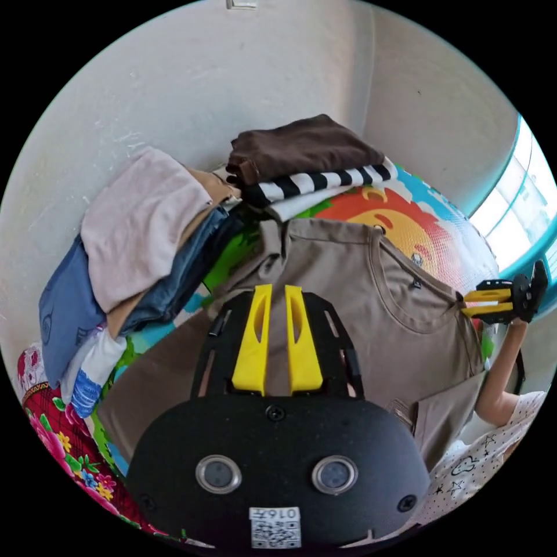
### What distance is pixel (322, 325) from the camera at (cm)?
Roughly 8.7 cm.

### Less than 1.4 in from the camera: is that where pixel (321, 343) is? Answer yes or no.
No

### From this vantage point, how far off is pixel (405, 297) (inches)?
10.8 in, roughly.

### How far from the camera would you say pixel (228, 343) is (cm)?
Roughly 7.6 cm.

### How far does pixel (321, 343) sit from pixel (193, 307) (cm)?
32.4 cm or so.

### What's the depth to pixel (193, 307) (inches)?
It's roughly 12.7 in from the lens.

